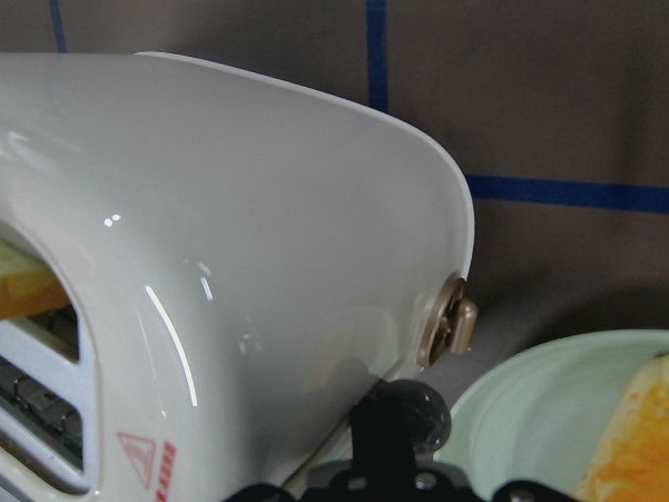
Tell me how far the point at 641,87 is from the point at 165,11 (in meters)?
0.250

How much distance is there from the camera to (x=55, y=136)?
0.412 feet

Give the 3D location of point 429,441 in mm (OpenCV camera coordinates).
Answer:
(29, 58, 156)

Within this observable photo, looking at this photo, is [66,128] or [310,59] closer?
[66,128]

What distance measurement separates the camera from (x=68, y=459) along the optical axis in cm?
14.9

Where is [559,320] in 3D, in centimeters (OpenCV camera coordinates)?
(9.9, 3.1, 22.6)

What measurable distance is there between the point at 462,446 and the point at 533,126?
0.156m

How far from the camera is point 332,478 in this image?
0.119 meters

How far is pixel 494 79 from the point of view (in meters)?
0.211

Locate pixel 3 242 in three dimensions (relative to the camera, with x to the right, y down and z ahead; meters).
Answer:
(-0.088, -0.002, 0.138)

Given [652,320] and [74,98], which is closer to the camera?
[74,98]

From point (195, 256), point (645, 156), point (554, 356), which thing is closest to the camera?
point (195, 256)

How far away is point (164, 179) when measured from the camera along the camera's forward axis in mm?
125

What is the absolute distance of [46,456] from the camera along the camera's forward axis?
6.02 inches

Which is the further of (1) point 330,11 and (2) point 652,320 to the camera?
(1) point 330,11

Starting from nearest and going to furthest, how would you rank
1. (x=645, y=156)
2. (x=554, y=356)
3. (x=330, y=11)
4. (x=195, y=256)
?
(x=195, y=256) → (x=645, y=156) → (x=554, y=356) → (x=330, y=11)

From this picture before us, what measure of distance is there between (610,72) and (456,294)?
3.96 inches

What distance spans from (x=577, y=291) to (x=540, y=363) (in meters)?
0.035

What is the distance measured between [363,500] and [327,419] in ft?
0.131

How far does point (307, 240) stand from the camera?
13.9cm

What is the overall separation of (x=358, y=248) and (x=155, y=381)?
6.8cm

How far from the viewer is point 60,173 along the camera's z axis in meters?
0.119

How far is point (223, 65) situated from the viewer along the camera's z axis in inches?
11.11
